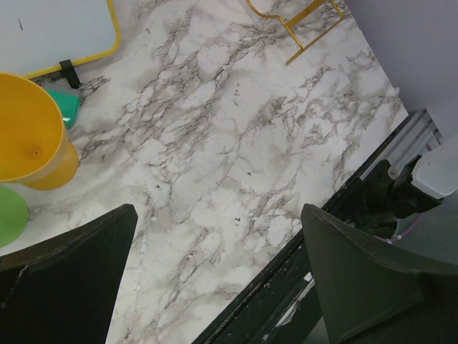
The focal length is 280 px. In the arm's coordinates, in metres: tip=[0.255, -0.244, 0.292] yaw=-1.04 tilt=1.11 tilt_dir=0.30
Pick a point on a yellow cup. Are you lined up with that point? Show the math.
Yellow cup: pixel (39, 158)
Spot straight below the gripper: (145, 222)
Error right in the image ≈ -0.128 m
Error up in the image ≈ 0.069 m
Image right, in the arm's axes = (cos(yaw), sin(yaw)) = (cos(-1.04), sin(-1.04)) = (0.506, -0.862)
Image up, in the arm's axes = (-sin(yaw), cos(yaw)) = (0.862, 0.506)
Move = error right · image right + error up · image up = -0.128 · (0.506, -0.862) + 0.069 · (0.862, 0.506) = (-0.005, 0.145) m
Target = tip + move = (0.255, -0.244) + (-0.005, 0.145) = (0.250, -0.099) m
Distance to move = √((-0.005)² + 0.145²) = 0.145 m
Lined up (within 0.02 m)? 0.145 ≥ 0.02, so no
